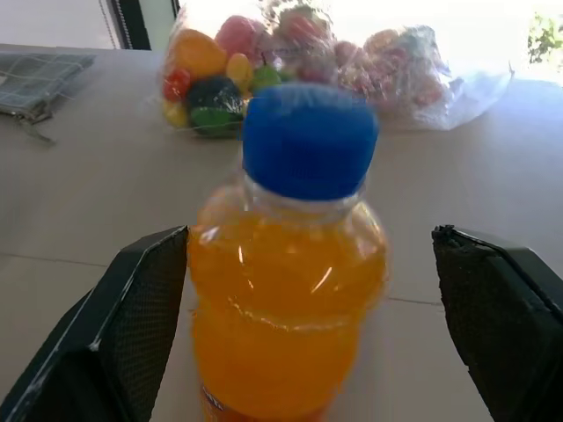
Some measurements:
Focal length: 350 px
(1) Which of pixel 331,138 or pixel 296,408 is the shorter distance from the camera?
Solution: pixel 331,138
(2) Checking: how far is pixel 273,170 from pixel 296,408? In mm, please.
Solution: 83 mm
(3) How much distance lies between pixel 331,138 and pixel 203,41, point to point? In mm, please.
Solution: 326 mm
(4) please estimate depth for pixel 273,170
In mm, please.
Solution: 71 mm
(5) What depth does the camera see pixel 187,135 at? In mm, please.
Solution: 369 mm
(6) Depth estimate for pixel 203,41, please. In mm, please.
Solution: 340 mm
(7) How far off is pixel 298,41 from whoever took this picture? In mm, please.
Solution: 364 mm
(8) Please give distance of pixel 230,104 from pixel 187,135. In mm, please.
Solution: 68 mm
